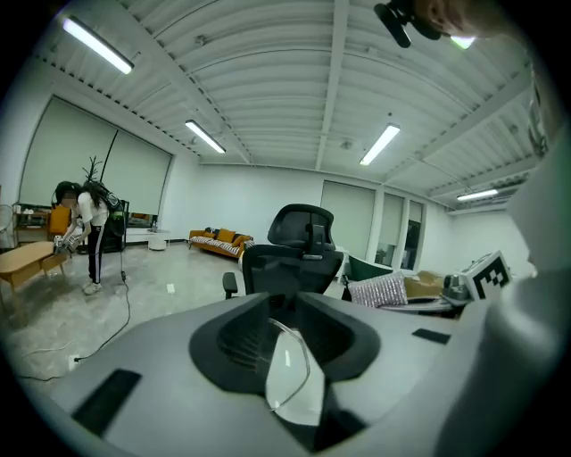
### Estimate depth: the spot at pixel (252, 169).
~3.72 m

### What's the distance from my viewpoint to the spot at pixel (378, 127)?
~1.57 m

### Compare the depth of the spot at pixel (263, 279) and the spot at pixel (204, 151). Which is farther?
the spot at pixel (204, 151)

### How far is the spot at pixel (253, 260) from me, looking through this camera?
~0.49 m

### Compute the depth of the spot at pixel (384, 234) in camera coordinates.
~3.39 m

### I need to know: is the spot at pixel (329, 152) over 3.9 m from the camera? (yes/no)
no

